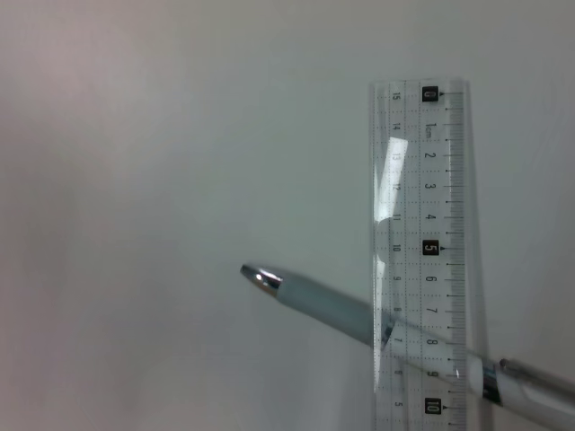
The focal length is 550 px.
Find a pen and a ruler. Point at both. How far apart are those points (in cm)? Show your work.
Pen: pixel (327, 305), depth ≈ 19.2 cm
Ruler: pixel (421, 251), depth ≈ 18.7 cm
Offset across the image ≈ 3.7 cm
Depth offset = 19.2 - 18.7 = 0.5 cm
Distance = √(offset across the image² + depth offset²) = √(3.7² + 0.5²) = 3.7 cm
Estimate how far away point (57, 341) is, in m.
0.227
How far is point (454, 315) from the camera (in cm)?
18.5
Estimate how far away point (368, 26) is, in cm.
18.9
